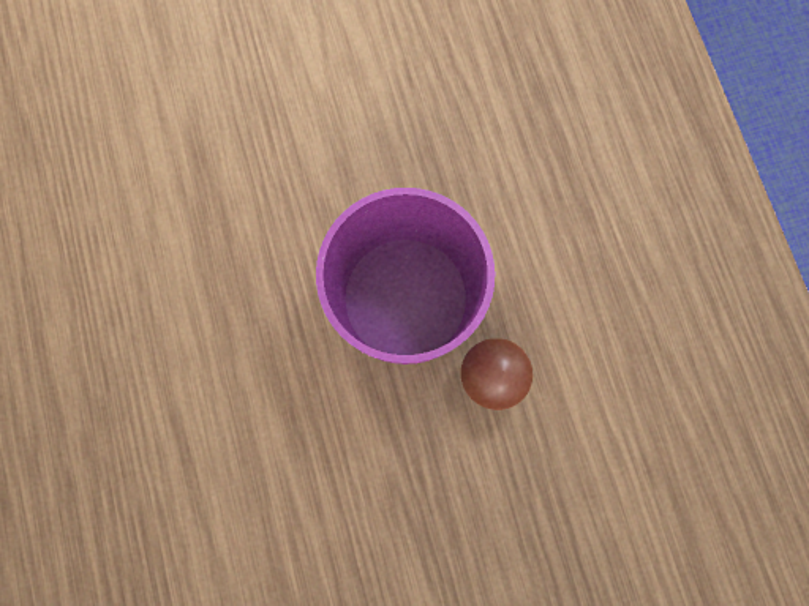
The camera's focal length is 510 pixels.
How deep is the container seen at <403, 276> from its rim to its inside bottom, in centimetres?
7.6

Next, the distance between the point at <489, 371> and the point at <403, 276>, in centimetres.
8.5

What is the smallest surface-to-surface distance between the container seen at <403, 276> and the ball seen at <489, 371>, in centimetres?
0.9

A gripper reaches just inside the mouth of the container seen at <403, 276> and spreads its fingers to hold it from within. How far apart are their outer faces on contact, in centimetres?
8.1

